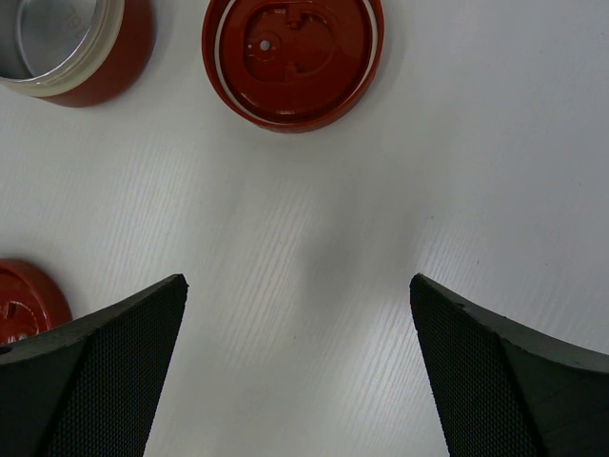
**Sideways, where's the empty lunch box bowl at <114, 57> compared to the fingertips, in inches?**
Left by 4.7 inches

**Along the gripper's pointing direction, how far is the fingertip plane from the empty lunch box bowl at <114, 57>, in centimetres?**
~15.9 centimetres

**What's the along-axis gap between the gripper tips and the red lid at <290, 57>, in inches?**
~6.5 inches

